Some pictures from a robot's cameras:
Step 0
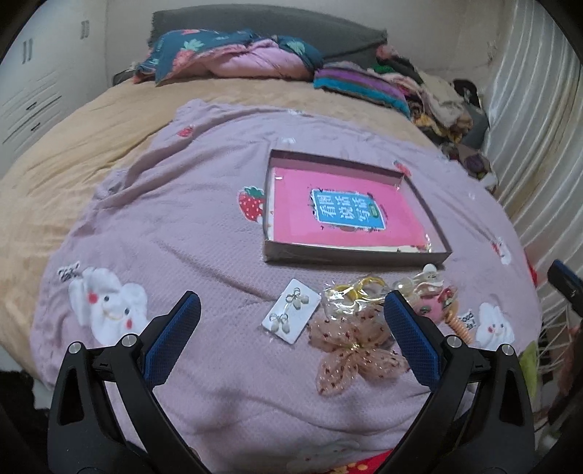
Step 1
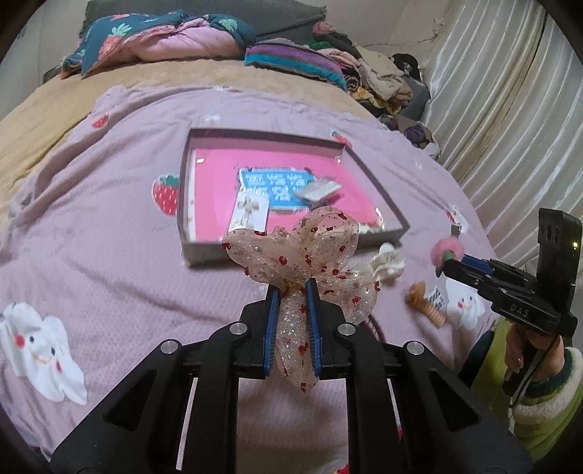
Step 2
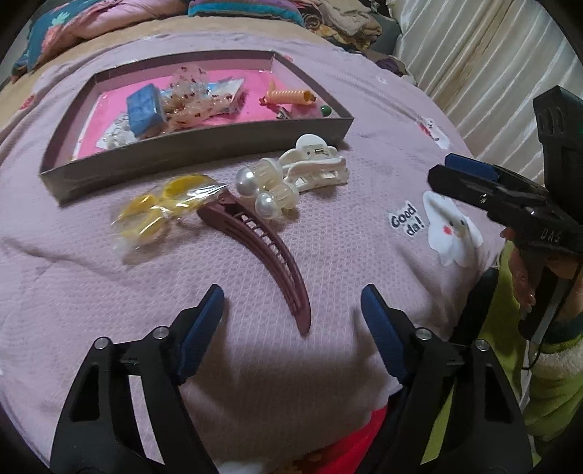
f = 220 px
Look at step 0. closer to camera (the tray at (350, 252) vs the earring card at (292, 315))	earring card
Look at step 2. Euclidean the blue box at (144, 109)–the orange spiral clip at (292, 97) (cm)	14.6
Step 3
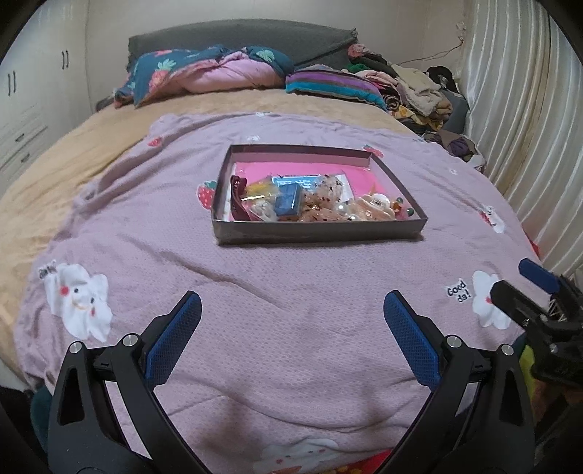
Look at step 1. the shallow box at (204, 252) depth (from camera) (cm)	19.4
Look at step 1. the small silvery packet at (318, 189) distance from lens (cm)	31.5
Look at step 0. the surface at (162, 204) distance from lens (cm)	30.9
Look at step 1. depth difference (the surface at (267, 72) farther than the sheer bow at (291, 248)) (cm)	75.1
